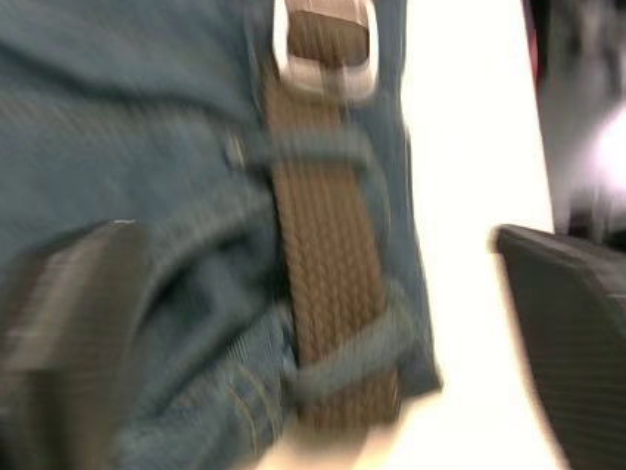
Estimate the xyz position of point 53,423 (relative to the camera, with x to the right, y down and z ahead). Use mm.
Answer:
(-28, 20, 60)

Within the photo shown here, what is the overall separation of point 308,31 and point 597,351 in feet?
0.595

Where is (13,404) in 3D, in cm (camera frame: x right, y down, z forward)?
(-2.9, 1.7, 5.4)

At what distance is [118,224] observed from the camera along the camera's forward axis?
86 millimetres

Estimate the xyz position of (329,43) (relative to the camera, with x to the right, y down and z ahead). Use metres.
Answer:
(0.006, -0.074, 0.226)

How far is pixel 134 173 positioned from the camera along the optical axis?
0.599ft

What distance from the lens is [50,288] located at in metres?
0.066

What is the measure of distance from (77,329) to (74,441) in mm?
13

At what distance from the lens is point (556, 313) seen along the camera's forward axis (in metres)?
0.081

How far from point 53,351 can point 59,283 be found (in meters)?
0.010

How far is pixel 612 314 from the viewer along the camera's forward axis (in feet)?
0.229

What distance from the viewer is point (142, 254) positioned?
0.312 ft

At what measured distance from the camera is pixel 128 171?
0.598 feet

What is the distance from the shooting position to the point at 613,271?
0.073 m

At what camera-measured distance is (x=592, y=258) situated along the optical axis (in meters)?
0.077

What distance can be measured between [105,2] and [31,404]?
195 mm
